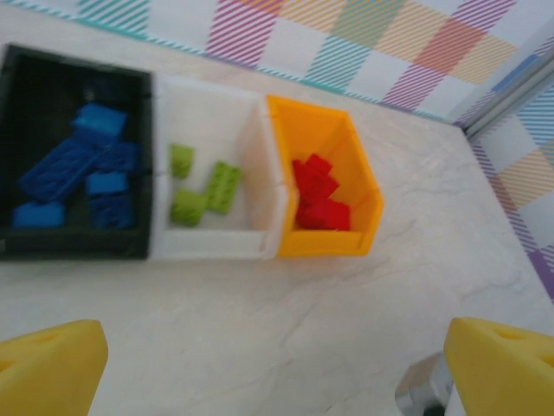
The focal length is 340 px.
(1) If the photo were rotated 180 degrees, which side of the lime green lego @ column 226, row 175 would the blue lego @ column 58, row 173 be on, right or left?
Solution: right
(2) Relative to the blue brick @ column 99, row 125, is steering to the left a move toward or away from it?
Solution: toward
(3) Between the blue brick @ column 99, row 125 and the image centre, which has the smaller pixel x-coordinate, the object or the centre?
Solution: the object
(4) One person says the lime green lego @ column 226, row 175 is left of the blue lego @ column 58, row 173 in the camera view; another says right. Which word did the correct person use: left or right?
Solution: right
